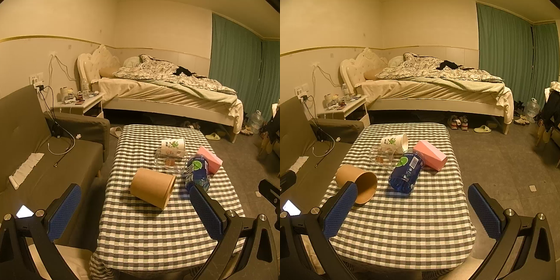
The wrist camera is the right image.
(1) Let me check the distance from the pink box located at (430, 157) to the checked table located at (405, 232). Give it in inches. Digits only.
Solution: 8.3
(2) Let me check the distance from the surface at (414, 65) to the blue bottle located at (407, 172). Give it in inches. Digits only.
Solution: 72.6
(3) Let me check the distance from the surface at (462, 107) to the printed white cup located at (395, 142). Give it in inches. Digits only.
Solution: 47.5
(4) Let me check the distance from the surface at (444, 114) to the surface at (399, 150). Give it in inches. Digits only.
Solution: 56.4
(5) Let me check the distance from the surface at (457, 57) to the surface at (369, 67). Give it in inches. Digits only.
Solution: 70.6
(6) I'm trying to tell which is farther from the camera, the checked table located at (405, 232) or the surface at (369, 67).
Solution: surface at (369, 67)
